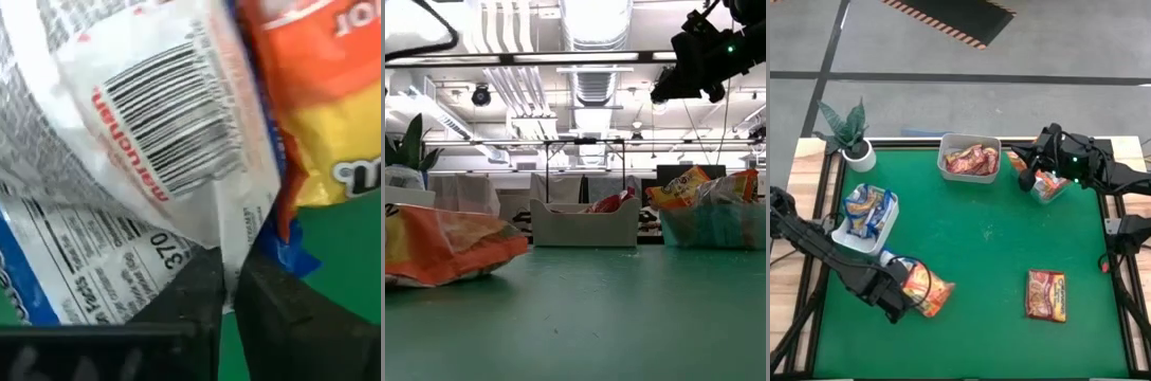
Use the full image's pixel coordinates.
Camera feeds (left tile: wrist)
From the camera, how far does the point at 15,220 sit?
99mm

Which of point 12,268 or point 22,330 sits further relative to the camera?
point 12,268

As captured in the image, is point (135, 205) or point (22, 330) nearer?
point (22, 330)

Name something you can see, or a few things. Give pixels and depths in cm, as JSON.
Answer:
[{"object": "blue-and-white noodle packet", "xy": [65, 138], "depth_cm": 7.9}]

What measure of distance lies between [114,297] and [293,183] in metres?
0.059

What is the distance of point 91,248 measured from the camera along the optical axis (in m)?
0.098

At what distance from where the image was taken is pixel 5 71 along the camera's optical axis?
0.250 feet

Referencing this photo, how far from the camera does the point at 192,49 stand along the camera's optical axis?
74 millimetres

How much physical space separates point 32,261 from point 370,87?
3.94 inches

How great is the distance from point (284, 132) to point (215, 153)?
2.0 cm

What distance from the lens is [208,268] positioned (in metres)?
0.082

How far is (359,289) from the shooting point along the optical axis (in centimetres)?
13.8

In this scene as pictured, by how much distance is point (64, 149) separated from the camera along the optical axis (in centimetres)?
8.0

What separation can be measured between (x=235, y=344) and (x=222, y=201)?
9.0 cm

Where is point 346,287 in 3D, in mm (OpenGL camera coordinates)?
(64, -40, -138)

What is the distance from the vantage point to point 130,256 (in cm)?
9.7

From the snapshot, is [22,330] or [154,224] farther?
[154,224]

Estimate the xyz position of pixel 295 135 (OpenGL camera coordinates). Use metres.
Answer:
(0.027, 0.014, -0.086)
